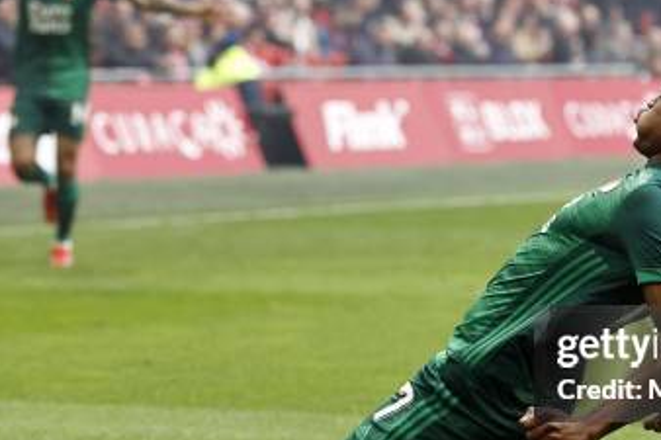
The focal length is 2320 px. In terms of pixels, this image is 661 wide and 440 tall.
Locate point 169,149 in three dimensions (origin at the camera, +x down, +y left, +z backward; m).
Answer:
(-0.84, 1.92, -27.79)

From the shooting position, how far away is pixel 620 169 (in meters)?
30.7

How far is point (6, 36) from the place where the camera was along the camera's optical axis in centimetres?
2749

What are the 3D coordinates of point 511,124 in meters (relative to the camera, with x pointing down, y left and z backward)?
(-1.36, -2.57, -33.02)

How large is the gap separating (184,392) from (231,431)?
50.3 inches

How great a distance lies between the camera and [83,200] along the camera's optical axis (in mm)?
23608

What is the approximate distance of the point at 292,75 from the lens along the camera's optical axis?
31244 mm

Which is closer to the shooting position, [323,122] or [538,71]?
[323,122]

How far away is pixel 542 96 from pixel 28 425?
24832 millimetres

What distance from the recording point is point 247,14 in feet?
106

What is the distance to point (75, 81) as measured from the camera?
1754 centimetres

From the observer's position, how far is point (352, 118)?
30598 mm

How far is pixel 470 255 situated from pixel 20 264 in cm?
345

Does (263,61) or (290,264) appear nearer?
(290,264)

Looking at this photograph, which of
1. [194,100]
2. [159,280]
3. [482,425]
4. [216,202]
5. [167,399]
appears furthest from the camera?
[194,100]

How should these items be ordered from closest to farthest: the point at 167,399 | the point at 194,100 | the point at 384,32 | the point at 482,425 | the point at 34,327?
the point at 482,425 < the point at 167,399 < the point at 34,327 < the point at 194,100 < the point at 384,32

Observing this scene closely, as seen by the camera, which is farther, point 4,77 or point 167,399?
point 4,77

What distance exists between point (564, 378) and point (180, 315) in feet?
26.3

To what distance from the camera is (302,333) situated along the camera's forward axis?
42.5ft

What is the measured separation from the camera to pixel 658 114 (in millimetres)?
6209

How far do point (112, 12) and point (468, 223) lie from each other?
1001 centimetres

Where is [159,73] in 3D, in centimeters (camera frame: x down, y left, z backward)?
(-186, 217, -2961)

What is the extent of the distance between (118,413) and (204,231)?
1015 cm
